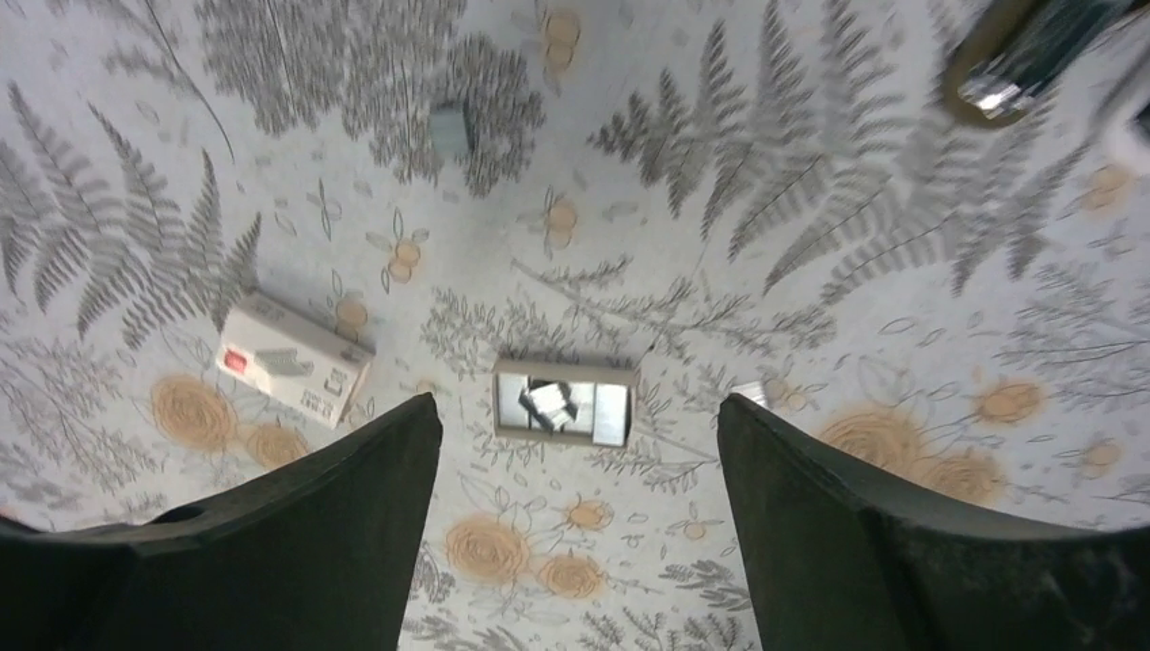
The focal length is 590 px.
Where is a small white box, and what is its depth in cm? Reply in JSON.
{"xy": [293, 360], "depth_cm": 22.7}
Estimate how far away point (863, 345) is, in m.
0.22
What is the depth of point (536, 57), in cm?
19.1
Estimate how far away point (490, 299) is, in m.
0.23
